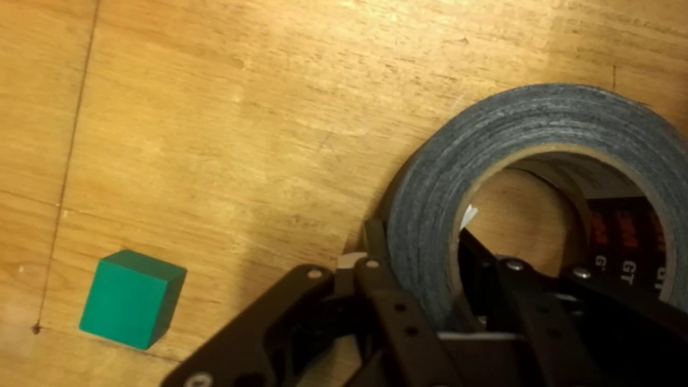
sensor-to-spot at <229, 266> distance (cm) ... 19.0
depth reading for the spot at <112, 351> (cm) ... 19.4
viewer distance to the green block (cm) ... 17.0
